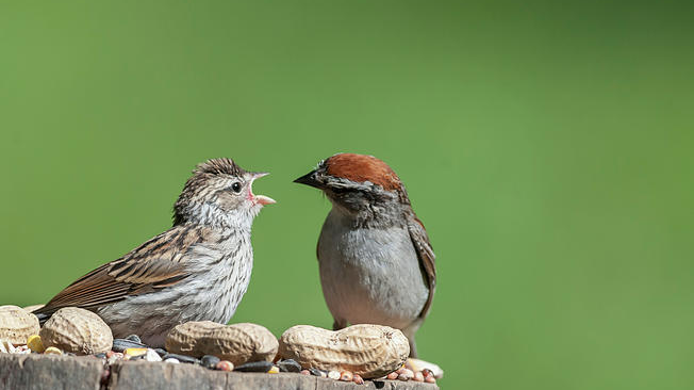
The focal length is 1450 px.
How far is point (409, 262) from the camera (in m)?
0.64
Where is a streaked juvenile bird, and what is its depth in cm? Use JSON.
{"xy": [179, 262], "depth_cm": 57.5}
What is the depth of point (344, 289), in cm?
63.8
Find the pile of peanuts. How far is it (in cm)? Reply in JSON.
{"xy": [180, 343], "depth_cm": 47.4}
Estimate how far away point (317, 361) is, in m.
0.47
